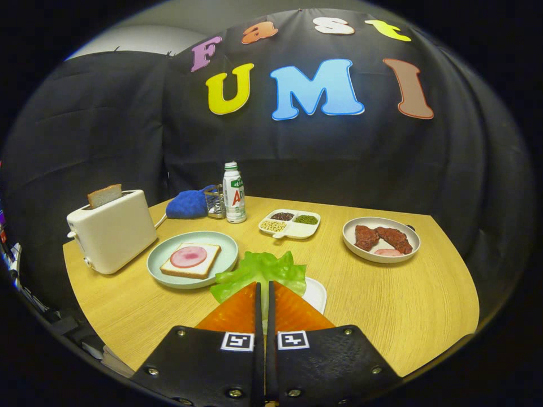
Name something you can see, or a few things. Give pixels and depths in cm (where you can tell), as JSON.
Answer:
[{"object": "white tray", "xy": [317, 294], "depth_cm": 25.7}, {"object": "lettuce leaf", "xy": [261, 271]}]

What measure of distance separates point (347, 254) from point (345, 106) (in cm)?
53.3

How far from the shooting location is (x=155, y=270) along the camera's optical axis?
317 millimetres

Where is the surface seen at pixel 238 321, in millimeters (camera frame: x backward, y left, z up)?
(-78, 17, -72)

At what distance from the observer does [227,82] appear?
708 mm

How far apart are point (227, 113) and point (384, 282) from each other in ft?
3.040

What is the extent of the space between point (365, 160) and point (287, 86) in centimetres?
43.8

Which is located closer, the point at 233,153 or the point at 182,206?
the point at 182,206

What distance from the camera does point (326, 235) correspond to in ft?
1.538

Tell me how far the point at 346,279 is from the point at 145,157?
4.130 ft

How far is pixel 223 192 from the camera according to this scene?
0.623 metres

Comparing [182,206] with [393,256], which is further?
[182,206]

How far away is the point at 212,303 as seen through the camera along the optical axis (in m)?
0.256

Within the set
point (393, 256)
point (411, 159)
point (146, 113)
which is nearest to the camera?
point (393, 256)

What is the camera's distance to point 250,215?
64.5cm

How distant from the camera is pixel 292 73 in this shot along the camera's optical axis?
1.800 feet

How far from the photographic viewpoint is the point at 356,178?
1.983 feet

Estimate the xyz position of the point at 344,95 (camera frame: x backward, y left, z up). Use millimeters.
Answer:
(-497, -253, 427)
